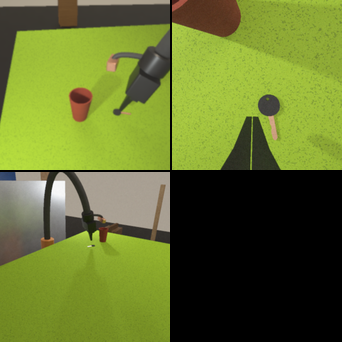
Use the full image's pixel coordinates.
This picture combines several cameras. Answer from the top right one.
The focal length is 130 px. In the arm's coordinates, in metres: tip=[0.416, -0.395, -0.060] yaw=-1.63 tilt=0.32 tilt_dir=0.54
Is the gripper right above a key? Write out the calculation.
Key: at (270, 110)
Spot straight below the gripper: (257, 109)
Error right in the image ~ 0.016 m
Error up in the image ~ 0.001 m
Image right, in the arm's axes = (cos(yaw), sin(yaw)) = (cos(-1.63), sin(-1.63)) = (-0.059, -0.998)
Image up, in the arm's axes = (-sin(yaw), cos(yaw)) = (0.998, -0.059)
Move = error right * image right + error up * image up = 0.016 * (-0.059, -0.998) + 0.001 * (0.998, -0.059) = (0.000, -0.016) m
Target = tip + move = (0.416, -0.395) + (0.000, -0.016) = (0.416, -0.411) m
Length of the move = sqrt(0.000**2 + (-0.016)**2) = 0.016 m
Lined up (within 0.02 m)? 0.016 < 0.02, so yes
